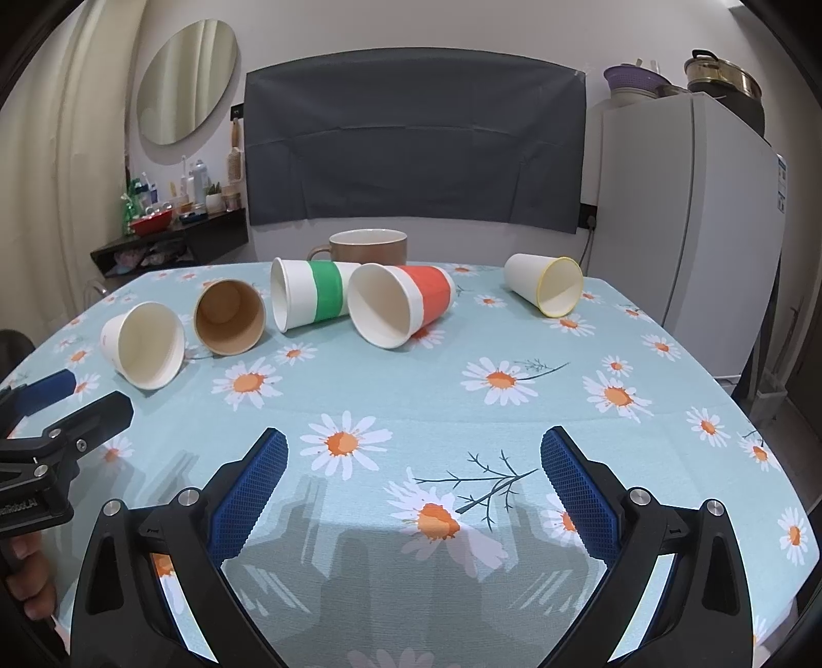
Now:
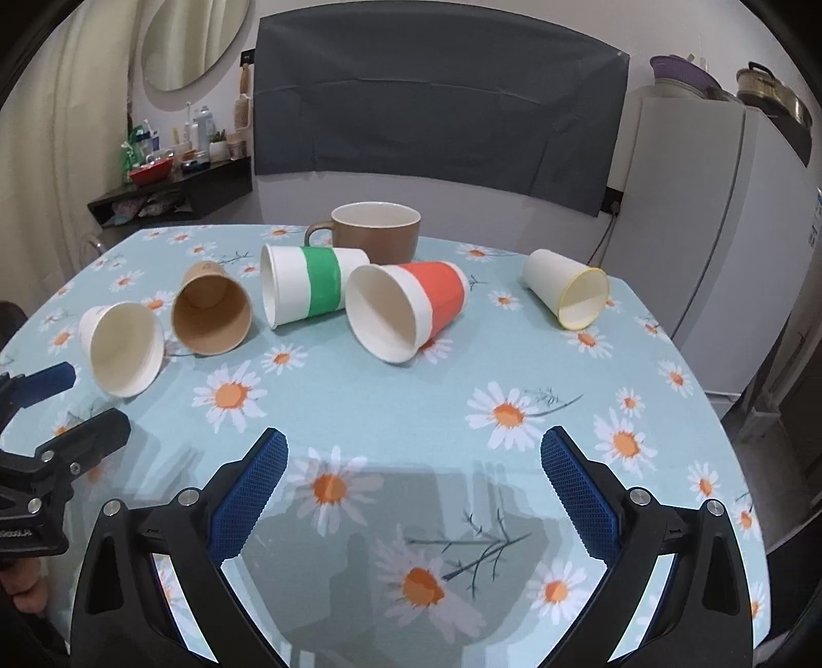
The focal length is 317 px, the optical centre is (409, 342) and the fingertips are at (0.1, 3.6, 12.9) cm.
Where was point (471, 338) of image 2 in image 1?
[461, 329]
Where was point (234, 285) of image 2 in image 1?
[247, 297]
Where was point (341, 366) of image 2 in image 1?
[347, 355]
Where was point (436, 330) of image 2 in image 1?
[428, 320]
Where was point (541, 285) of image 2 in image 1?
[520, 283]
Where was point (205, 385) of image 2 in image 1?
[224, 377]
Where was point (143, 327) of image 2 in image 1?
[166, 327]
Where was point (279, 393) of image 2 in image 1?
[292, 378]
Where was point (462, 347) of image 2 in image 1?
[453, 335]
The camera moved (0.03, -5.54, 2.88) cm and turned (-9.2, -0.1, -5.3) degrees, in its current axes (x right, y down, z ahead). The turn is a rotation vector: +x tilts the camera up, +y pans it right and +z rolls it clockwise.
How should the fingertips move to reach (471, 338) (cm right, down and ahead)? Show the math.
Match in image 1: (461, 329)
Lens distortion: small
With the camera's turn undone = (461, 329) rotated by (9.2, 0.1, 5.3) degrees = (466, 282)
Disparity in y = 282 - 338 = -56 px
Pixels from centre = 282 - 342 = -60 px
Depth = (focal length * move down - pixels from centre * move ahead) / disparity = (317 * (-5.54) - (-60) * 2.88) / (-56) = (-1756.18 - (-172.8)) / (-56) = -1583.38 / (-56) = 28.3 cm
Right of the camera ~ 5.7 cm
Down from the camera ~ -0.3 cm
From the fingertips = (right, down, depth) - fingertips = (5.7, -0.3, 28.3) - (0.1, 3.6, 12.9) = (5.6, -3.9, 15.4) cm
If I closed now, would that point be between the fingertips? no
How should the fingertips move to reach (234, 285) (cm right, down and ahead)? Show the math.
Match in image 1: (247, 297)
Lens distortion: large, but it mostly cancels out here
With the camera's turn undone = (247, 297) rotated by (9.2, 0.1, 5.3) degrees = (249, 228)
Disparity in y = 228 - 285 = -57 px
Pixels from centre = 228 - 342 = -114 px
Depth = (focal length * move down - pixels from centre * move ahead) / disparity = (317 * (-5.54) - (-114) * 2.88) / (-57) = (-1756.18 - (-328.32)) / (-57) = -1427.86 / (-57) = 25.1 cm
Right of the camera ~ -15.8 cm
Down from the camera ~ -5.1 cm
From the fingertips = (right, down, depth) - fingertips = (-15.8, -5.1, 25.1) - (0.1, 3.6, 12.9) = (-15.9, -8.7, 12.2) cm
If I closed now, would that point be between the fingertips? no
